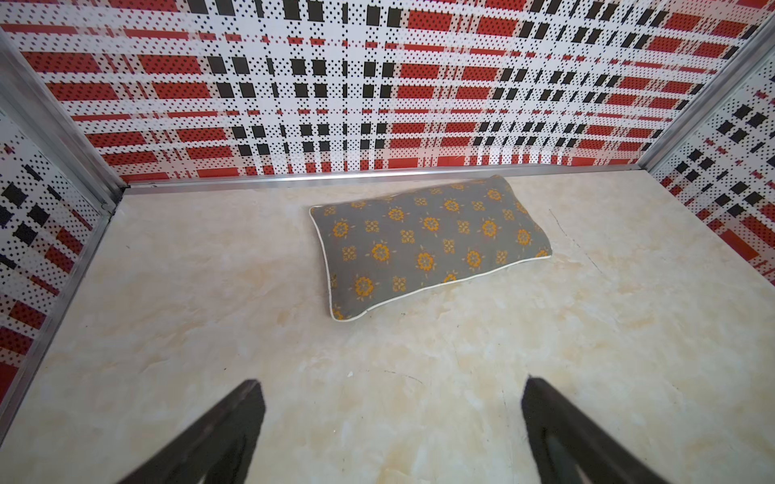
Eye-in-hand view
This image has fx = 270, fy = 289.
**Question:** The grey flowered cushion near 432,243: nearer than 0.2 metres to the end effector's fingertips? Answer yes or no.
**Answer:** No

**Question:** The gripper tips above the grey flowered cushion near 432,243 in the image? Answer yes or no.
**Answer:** No

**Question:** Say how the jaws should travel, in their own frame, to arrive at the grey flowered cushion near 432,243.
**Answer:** Right by 0.057 metres, then down by 0.090 metres, then forward by 0.278 metres

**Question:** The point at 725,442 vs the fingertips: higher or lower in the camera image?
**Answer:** Lower

